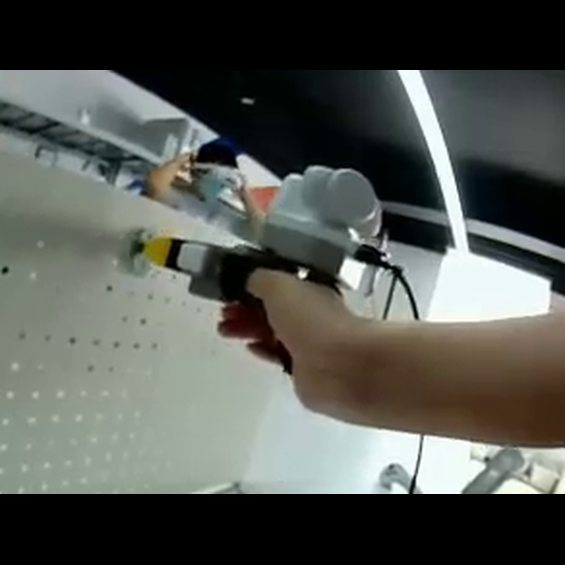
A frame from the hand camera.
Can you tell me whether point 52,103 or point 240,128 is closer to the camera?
Point 52,103
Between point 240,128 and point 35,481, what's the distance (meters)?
Approximately 3.91 m
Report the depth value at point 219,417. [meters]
Approximately 0.55 m
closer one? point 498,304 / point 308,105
Point 308,105
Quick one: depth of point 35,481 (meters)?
Approximately 0.30 m
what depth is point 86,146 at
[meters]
Approximately 2.57 m
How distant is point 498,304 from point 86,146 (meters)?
Approximately 5.20 m
